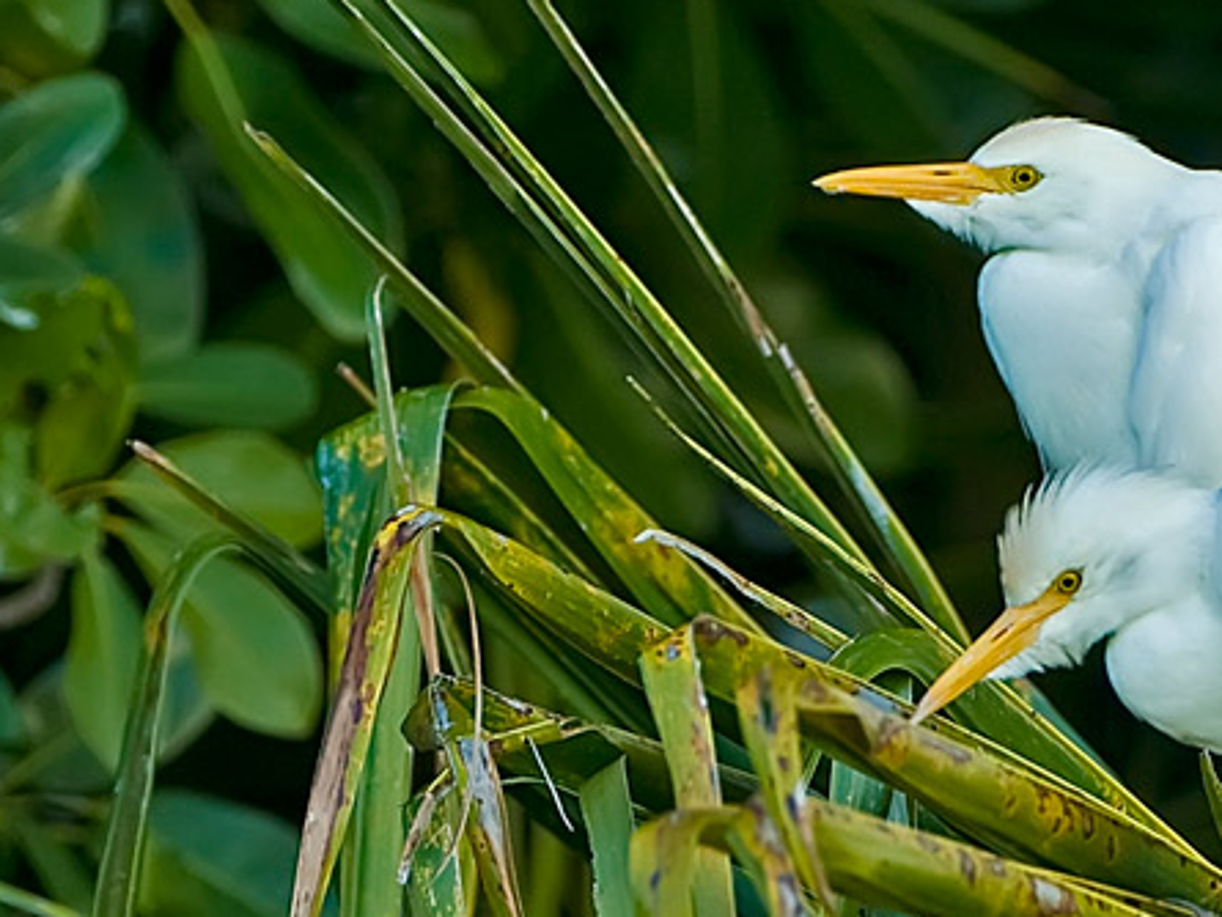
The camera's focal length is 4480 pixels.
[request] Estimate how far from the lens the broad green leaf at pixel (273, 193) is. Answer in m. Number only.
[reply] 1.67
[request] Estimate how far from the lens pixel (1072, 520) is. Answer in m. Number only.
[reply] 1.31
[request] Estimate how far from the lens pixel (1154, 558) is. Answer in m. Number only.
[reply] 1.31
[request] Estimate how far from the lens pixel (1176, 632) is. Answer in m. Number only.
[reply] 1.31
